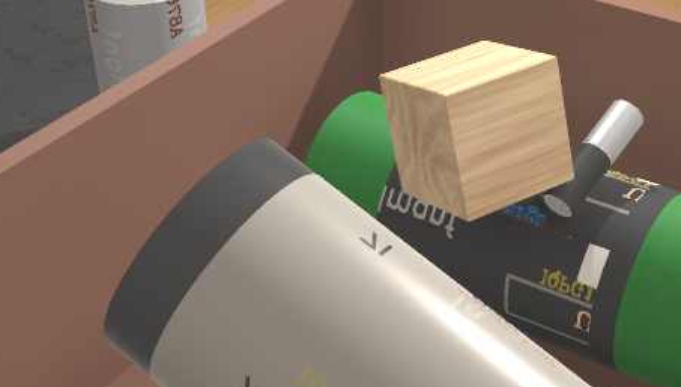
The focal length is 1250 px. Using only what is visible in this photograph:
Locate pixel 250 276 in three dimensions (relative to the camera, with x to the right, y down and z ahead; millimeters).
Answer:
(-21, 19, 288)

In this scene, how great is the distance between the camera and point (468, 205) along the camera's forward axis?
0.44 metres

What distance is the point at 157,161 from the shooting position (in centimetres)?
49.5

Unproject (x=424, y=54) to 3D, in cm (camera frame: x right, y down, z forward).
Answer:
(4.0, -6.6, 59.6)

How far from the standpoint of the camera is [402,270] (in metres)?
0.30

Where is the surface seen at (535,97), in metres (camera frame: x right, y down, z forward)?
(0.070, -0.035, 0.446)

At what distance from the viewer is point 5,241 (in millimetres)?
441

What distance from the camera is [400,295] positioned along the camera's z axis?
0.29 meters

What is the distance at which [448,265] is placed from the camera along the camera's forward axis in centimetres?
50.1

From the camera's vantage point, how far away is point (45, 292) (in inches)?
18.32

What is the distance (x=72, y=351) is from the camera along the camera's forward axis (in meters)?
0.49

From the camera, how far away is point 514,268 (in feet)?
1.58
